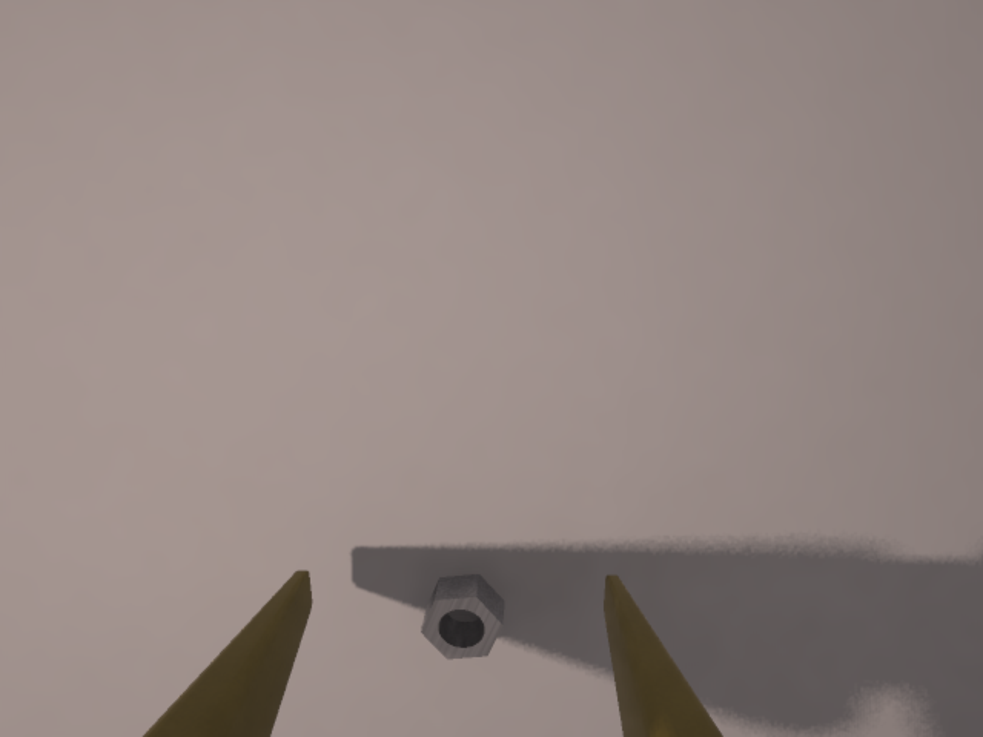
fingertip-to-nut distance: 0.015 m
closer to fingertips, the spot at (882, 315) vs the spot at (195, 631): The spot at (195, 631)
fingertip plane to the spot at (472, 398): 0.009 m
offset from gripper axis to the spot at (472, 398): 0.003 m right and 0.041 m up
